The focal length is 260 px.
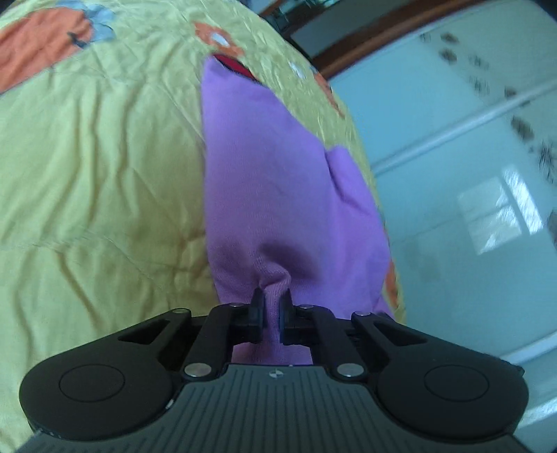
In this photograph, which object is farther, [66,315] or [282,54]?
[282,54]

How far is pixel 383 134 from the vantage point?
96.8 cm

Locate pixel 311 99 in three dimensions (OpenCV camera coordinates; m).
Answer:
(0.074, -0.281, 0.486)

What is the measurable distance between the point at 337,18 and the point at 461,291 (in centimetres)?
403.1

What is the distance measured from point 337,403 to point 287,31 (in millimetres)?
4412

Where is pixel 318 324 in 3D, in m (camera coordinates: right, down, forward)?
(0.015, 0.032, 0.087)

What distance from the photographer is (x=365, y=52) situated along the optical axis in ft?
3.823

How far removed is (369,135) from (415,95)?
29.5 centimetres

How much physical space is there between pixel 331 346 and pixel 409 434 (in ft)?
0.125

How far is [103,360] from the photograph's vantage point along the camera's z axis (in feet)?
0.179

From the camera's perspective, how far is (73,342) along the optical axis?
0.084m

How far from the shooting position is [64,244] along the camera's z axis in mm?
96

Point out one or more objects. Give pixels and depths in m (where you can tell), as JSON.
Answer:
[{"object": "yellow bedspread", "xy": [104, 174], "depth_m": 0.126}, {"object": "purple garment", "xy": [279, 181]}]

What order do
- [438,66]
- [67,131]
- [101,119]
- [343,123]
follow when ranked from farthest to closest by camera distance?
1. [438,66]
2. [343,123]
3. [101,119]
4. [67,131]

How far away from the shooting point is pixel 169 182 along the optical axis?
0.162 metres

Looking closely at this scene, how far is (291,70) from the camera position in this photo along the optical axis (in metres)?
0.484

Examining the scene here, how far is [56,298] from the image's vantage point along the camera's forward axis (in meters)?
0.085

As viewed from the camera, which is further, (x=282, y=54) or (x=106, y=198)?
(x=282, y=54)
